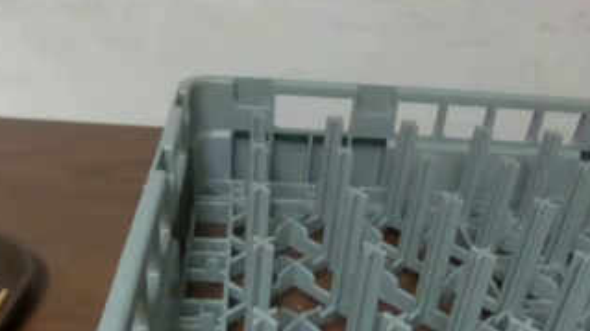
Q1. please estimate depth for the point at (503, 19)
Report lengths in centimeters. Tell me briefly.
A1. 57 cm or so.

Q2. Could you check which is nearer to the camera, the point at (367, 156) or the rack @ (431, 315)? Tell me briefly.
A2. The rack @ (431, 315) is nearer the lens.

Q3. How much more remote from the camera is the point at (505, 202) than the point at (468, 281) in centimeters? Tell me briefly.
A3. The point at (505, 202) sits 13 cm further back.

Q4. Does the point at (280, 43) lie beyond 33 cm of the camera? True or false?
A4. True.

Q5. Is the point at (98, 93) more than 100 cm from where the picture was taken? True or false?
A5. False.

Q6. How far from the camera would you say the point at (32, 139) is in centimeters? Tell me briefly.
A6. Looks like 56 cm.

